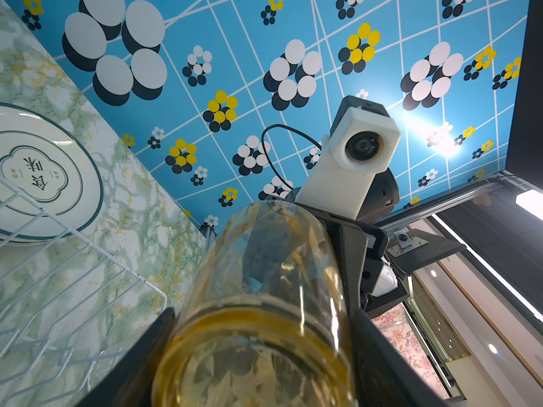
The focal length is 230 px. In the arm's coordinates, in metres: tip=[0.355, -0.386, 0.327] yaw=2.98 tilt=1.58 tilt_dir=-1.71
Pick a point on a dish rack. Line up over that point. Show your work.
Dish rack: at (1, 355)
Going straight down, the gripper lands: left of the picture
Offset right in the picture ≈ 0.011 m
Offset up in the picture ≈ 0.087 m
Picture right, in the arm's axes = (cos(yaw), sin(yaw)) = (cos(2.98), sin(2.98)) = (-0.987, 0.161)
Picture up, in the arm's axes = (-sin(yaw), cos(yaw)) = (-0.161, -0.987)
Move = offset right · picture right + offset up · picture up = 0.011 · (-0.987, 0.161) + 0.087 · (-0.161, -0.987) = (-0.025, -0.084) m
Target = tip + move = (0.355, -0.386) + (-0.025, -0.084) = (0.330, -0.470) m
Length of the move = √((-0.025)² + (-0.084)²) = 0.088 m
Lined up before moving (within 0.02 m)? 0.088 ≥ 0.02, so no
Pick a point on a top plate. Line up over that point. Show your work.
Top plate: at (17, 140)
Going straight down, the gripper lands: left of the picture
Offset right in the picture ≈ -0.165 m (as if seen from straight overhead; perspective puts the point's pixel right of the landing spot)
Offset up in the picture ≈ 0.237 m
Picture right, in the arm's axes = (cos(yaw), sin(yaw)) = (cos(2.98), sin(2.98)) = (-0.987, 0.161)
Picture up, in the arm's axes = (-sin(yaw), cos(yaw)) = (-0.161, -0.987)
Move = offset right · picture right + offset up · picture up = -0.165 · (-0.987, 0.161) + 0.237 · (-0.161, -0.987) = (0.125, -0.260) m
Target = tip + move = (0.355, -0.386) + (0.125, -0.260) = (0.480, -0.646) m
Length of the move = √(0.125² + (-0.260)²) = 0.288 m
Lined up before moving (within 0.02 m)? 0.288 ≥ 0.02, so no
